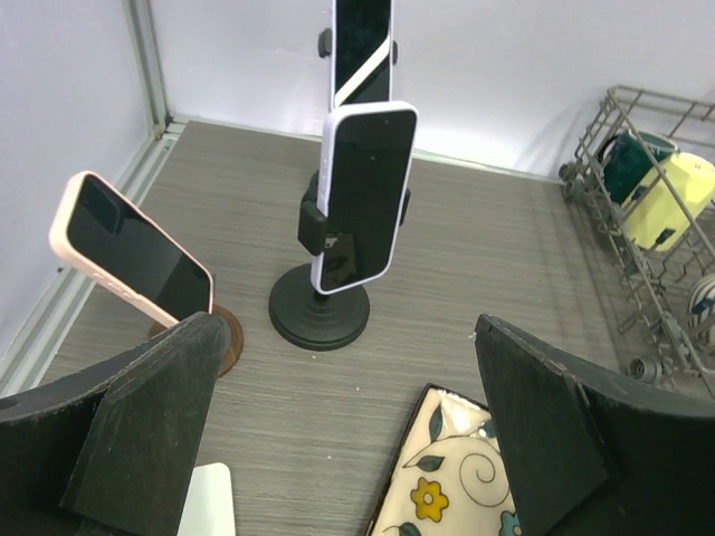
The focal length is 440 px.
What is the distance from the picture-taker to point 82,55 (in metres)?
0.50

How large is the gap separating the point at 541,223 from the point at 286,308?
1.365ft

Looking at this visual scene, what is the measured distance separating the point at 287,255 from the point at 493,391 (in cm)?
42.6

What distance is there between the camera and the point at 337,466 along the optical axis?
38.8 centimetres

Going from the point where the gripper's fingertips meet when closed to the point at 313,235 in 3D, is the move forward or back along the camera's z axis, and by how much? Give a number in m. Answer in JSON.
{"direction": "forward", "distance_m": 0.163}

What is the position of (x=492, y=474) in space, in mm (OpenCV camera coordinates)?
(121, 184, 395)

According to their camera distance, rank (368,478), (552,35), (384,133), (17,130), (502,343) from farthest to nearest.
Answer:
1. (552,35)
2. (17,130)
3. (368,478)
4. (384,133)
5. (502,343)

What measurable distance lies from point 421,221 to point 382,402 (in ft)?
0.91

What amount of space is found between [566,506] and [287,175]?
593mm

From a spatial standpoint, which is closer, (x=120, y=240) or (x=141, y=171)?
(x=120, y=240)

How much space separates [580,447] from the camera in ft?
0.28

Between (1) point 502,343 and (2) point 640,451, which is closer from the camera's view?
(2) point 640,451

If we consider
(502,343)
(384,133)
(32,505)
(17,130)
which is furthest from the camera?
(17,130)

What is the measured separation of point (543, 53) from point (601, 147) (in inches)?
6.65

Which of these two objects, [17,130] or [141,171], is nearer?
[17,130]

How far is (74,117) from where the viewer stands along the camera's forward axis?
504mm

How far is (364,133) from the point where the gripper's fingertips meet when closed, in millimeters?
174

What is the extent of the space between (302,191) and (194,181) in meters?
0.14

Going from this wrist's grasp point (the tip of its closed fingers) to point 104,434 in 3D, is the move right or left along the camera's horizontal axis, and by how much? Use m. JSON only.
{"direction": "left", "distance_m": 0.042}

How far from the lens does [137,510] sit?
0.09 m

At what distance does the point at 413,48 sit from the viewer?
0.63 meters

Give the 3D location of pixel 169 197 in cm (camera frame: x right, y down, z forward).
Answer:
(-24.6, -9.6, 56.8)

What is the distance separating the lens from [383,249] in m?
0.36

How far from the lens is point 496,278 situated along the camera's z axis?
569 mm

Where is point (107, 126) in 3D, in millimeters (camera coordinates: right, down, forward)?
(-334, -192, 579)

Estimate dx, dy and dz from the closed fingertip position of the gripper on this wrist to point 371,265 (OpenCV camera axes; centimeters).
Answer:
(1.4, -2.3, 21.9)

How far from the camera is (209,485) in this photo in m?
0.35
